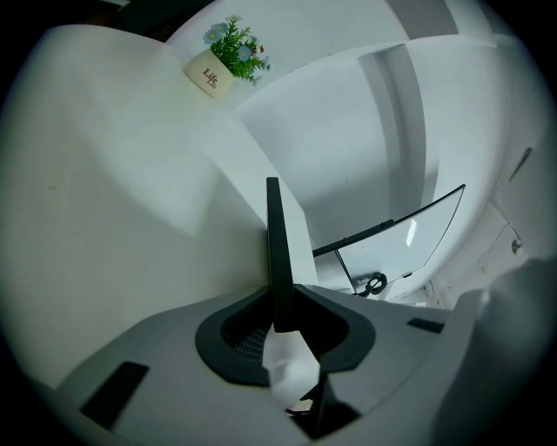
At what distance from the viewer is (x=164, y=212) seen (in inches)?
3.49

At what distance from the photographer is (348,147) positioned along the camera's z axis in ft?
1.86

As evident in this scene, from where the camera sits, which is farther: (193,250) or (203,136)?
(203,136)

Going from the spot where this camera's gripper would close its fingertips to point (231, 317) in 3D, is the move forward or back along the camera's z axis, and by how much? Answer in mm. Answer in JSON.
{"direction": "back", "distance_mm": 53}

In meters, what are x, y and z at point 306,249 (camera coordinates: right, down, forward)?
(0.091, 0.091, 0.433)

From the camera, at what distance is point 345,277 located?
1.57m

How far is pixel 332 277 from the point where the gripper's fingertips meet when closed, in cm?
170.0

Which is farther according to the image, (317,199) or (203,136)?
(317,199)

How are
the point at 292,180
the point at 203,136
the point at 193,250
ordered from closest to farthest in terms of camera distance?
the point at 193,250, the point at 203,136, the point at 292,180

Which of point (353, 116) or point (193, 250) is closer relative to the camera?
point (193, 250)

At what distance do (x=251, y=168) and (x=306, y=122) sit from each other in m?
0.42

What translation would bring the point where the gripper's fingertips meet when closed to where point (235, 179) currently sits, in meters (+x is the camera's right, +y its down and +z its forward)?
(-0.083, -0.126, 0.101)

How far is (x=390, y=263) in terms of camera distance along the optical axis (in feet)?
2.66

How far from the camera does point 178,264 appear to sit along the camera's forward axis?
8.6 centimetres

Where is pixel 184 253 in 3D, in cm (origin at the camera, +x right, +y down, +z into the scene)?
(-7.9, 2.5, 9.4)

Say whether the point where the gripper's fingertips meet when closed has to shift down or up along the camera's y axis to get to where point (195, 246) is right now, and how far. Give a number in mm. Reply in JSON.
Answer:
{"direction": "up", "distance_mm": 32}

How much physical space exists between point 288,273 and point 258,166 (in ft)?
1.04

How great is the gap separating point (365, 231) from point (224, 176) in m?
0.64

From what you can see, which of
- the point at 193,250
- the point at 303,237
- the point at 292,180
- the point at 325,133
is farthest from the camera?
the point at 292,180

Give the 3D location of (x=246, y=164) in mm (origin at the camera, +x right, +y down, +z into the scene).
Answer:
(-74, -131, 277)

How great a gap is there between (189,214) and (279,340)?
0.612ft

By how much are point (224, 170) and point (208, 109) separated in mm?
172

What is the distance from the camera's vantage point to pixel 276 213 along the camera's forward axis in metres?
0.12

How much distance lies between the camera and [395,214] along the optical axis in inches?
33.12

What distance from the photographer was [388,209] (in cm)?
80.9

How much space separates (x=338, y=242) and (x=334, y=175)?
36.4 cm

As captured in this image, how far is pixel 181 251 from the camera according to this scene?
9.2 centimetres
